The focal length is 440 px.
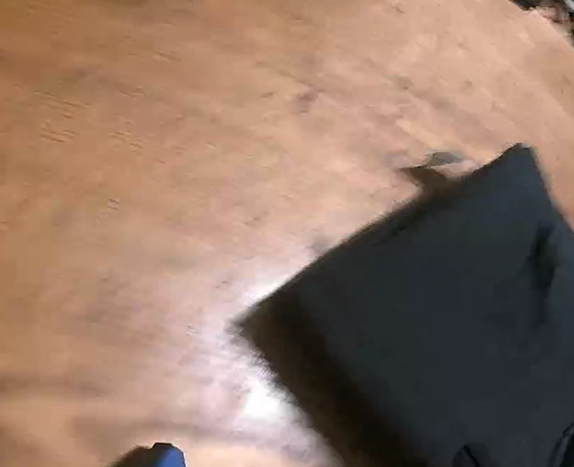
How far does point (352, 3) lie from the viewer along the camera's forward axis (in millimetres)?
269

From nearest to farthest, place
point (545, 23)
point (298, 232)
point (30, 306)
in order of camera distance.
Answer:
1. point (30, 306)
2. point (298, 232)
3. point (545, 23)

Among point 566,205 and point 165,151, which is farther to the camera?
point 566,205

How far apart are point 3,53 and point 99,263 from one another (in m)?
0.119

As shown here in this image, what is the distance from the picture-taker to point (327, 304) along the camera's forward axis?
147 mm

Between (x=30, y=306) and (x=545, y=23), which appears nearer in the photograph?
(x=30, y=306)

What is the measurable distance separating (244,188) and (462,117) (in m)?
0.171

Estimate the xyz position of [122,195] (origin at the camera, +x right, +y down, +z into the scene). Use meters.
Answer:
(-0.062, -0.016, 0.157)

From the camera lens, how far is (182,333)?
14.6 centimetres

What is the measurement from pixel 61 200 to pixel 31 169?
0.020 meters

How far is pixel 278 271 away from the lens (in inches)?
6.61

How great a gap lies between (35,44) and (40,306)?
0.127 metres

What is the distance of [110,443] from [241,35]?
0.651 ft

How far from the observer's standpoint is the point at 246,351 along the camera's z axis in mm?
151

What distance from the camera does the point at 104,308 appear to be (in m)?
0.138

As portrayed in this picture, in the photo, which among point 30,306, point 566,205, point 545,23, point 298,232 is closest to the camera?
point 30,306

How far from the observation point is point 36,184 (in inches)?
5.70

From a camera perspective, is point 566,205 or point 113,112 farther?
point 566,205

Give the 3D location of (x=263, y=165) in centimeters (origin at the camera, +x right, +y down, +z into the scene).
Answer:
(-1.0, -3.0, 18.6)

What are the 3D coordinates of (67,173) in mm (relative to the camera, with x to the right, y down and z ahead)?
(-84, -26, 151)

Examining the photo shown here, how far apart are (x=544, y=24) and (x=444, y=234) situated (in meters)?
0.500

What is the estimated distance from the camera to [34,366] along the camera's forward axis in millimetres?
122

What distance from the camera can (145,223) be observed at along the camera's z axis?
0.513ft
